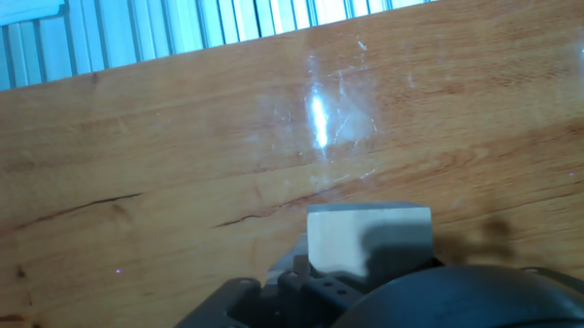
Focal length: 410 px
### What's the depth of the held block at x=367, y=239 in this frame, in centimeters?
16.9 cm

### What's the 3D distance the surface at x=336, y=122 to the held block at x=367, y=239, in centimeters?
34.4 cm

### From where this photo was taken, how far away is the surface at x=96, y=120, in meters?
0.538 m

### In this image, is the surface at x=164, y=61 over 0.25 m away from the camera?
yes

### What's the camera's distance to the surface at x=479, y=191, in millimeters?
483 mm

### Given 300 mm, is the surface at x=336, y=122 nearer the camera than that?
no

